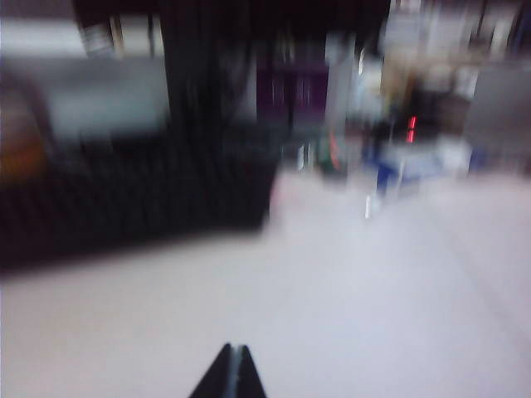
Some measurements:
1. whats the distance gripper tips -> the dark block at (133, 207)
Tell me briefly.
Estimated at 0.37 meters.
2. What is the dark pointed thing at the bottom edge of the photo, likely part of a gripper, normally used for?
Gripping and picking things up
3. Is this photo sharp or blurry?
The photo is very blurry, so most things in it are hard to make out.
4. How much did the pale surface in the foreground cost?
I can't tell its price from the photo.
